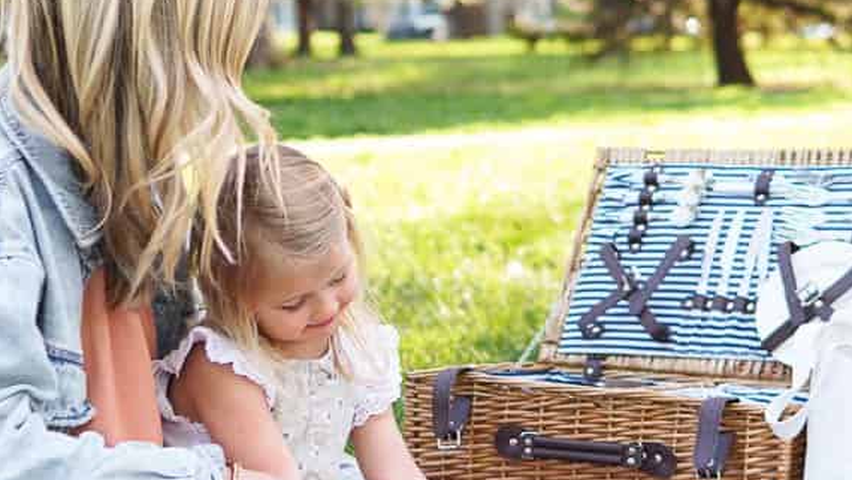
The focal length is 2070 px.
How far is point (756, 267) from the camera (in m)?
4.289
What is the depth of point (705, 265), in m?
4.340
